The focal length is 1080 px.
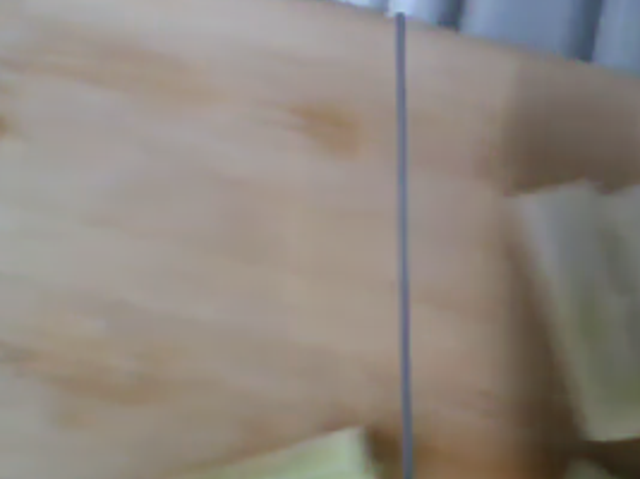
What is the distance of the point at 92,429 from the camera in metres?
0.326

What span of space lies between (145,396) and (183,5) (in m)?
0.112

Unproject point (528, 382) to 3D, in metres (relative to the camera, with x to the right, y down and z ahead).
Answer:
(0.060, 0.041, 0.305)

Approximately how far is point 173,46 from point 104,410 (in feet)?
0.353

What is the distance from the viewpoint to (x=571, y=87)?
29.4 cm

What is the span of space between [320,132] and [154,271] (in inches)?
2.47

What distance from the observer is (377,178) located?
0.302 meters

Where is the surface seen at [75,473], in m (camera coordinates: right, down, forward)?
(-0.071, 0.069, 0.328)

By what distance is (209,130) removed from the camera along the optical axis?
1.010 ft

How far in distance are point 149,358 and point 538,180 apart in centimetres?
12.3

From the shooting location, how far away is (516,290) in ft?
0.991

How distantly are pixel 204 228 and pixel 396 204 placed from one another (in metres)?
0.055

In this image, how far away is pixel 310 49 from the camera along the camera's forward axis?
300mm

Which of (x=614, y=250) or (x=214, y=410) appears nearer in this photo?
(x=614, y=250)

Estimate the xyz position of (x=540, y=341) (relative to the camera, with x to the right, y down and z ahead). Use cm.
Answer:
(6.3, 2.9, 30.3)

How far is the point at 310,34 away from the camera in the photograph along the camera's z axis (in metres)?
0.300

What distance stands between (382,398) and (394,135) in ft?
0.248

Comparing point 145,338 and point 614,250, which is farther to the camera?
point 145,338

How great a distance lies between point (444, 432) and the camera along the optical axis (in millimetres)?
310

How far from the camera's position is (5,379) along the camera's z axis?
1.078 ft
